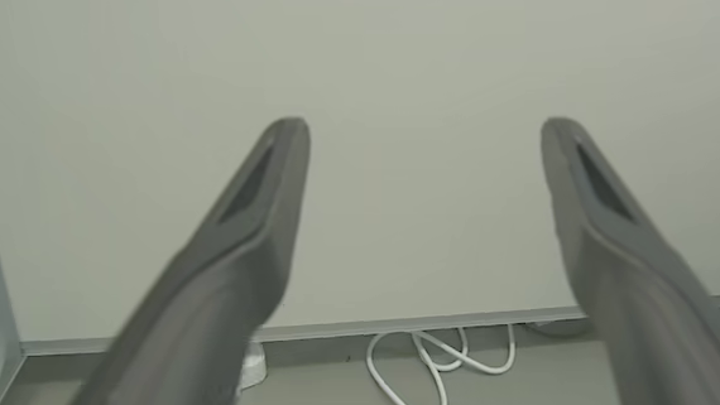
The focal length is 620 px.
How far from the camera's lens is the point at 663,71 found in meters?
0.653

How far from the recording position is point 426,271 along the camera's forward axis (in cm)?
77.5

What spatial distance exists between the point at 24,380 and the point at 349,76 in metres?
0.562

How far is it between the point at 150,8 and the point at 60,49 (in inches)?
3.85

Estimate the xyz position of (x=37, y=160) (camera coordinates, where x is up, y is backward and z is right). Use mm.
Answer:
(45, -676, -328)

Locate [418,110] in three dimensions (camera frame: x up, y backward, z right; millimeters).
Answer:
(100, -664, 64)

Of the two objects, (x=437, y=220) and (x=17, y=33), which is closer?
(x=17, y=33)

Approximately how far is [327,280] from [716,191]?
50.0cm

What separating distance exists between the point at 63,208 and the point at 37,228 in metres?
0.039

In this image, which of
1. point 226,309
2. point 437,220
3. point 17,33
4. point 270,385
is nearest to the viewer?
point 226,309

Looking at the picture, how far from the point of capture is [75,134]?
663mm

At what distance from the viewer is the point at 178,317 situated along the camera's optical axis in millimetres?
78

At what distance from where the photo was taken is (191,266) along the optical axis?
0.084 m

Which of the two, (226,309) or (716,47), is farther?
(716,47)

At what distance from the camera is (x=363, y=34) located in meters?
0.619

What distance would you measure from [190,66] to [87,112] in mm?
114

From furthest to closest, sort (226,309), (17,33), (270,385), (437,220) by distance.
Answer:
(270,385) → (437,220) → (17,33) → (226,309)

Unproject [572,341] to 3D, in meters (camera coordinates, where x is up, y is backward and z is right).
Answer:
(-0.196, -0.881, 0.301)

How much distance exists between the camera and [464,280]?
785 millimetres

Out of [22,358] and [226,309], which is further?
[22,358]

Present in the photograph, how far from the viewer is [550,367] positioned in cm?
84.4

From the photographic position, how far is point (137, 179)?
69.2 cm

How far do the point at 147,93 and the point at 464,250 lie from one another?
39.8cm
